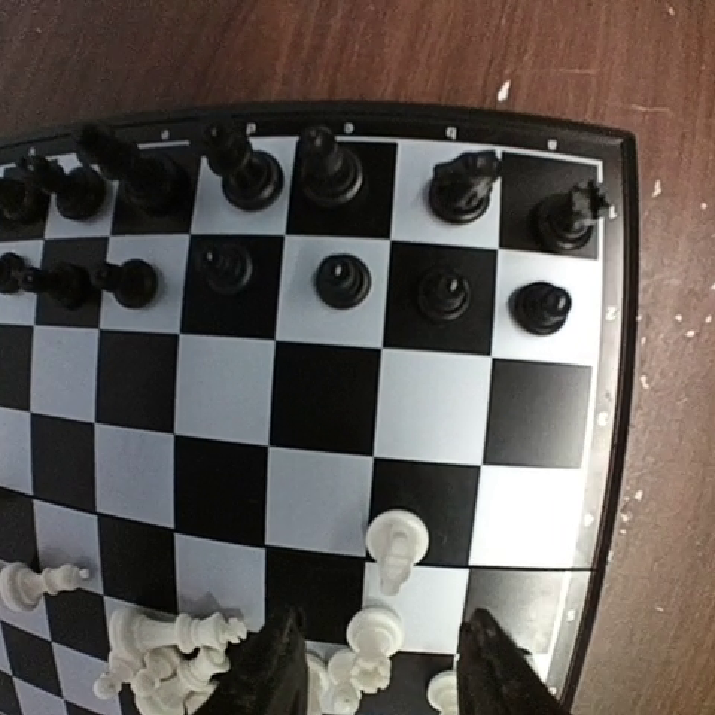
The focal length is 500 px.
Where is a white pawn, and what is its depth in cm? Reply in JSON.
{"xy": [398, 535], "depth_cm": 14.0}
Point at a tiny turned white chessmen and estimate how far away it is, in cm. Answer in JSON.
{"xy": [24, 587], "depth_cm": 14.2}
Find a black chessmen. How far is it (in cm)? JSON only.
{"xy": [461, 186], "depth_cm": 12.4}
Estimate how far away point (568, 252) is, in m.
0.140
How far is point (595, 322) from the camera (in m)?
0.140
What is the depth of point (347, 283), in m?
0.137
